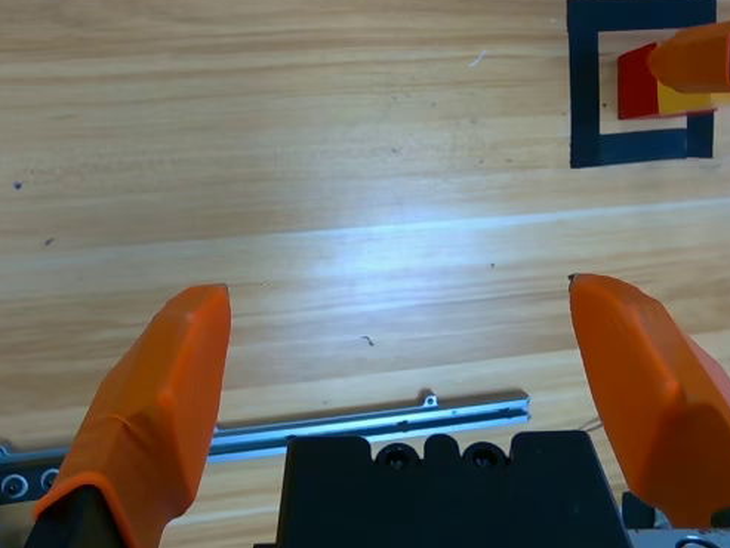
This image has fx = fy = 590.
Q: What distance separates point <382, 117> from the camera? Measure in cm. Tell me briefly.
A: The distance from the camera to point <382, 117> is 34.3cm.
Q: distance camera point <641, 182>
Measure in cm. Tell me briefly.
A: Relative to the camera, point <641, 182> sits at a depth of 37.6cm.
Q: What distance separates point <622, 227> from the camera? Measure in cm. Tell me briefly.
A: From the viewpoint of this photo, point <622, 227> is 37.8cm away.
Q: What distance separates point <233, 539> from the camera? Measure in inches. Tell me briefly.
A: Relative to the camera, point <233, 539> sits at a depth of 14.4in.
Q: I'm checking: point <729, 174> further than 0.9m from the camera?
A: No.
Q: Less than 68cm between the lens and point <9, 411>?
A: Yes.
